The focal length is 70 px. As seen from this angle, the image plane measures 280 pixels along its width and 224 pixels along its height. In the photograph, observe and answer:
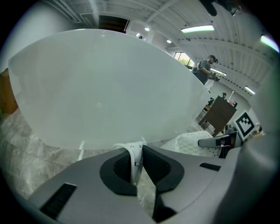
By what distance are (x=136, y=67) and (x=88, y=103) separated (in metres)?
0.223

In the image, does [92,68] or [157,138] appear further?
[157,138]

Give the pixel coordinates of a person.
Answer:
(203, 70)

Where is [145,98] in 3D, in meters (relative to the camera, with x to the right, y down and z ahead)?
(0.022, -0.060, 0.285)

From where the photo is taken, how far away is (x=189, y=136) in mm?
218

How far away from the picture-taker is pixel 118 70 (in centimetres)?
19.6

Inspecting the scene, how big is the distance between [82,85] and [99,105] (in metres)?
0.094

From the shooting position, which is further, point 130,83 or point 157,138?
point 157,138

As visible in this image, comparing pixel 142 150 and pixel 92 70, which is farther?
pixel 92 70

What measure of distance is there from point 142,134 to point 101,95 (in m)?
0.330

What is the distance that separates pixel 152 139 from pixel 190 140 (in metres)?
0.344

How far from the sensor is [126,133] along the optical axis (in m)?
0.365

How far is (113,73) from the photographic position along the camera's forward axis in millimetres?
197

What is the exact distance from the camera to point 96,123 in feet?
0.873

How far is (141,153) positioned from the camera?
0.315ft

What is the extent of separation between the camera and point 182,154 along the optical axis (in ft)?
0.208

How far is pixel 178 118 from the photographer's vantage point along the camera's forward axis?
47.5 cm

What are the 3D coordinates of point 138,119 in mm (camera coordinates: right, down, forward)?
(-8, 40, 339)
